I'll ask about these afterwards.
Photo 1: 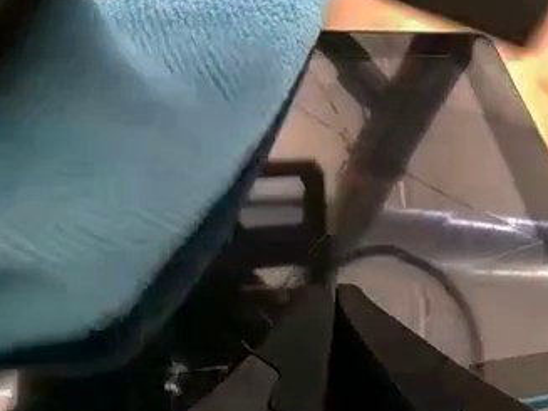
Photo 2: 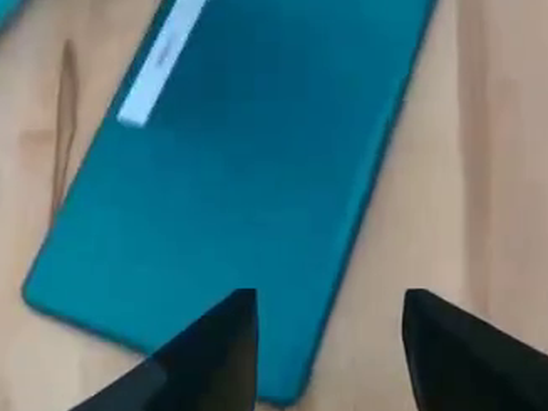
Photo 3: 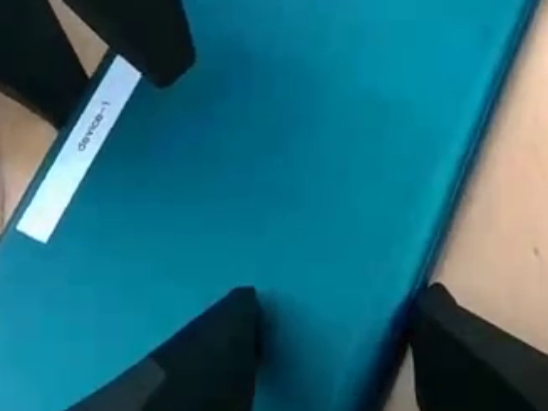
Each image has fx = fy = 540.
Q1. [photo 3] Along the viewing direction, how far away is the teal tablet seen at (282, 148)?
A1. approximately 117 mm

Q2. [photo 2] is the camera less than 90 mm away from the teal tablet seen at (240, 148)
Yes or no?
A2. no

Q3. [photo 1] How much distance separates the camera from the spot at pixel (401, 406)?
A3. approximately 62 mm

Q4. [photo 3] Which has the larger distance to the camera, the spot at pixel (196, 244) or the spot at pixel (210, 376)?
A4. the spot at pixel (196, 244)

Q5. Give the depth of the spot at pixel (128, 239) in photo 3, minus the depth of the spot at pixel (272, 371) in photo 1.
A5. 51 mm

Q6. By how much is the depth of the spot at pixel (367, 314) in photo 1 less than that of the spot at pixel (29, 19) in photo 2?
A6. 161 mm

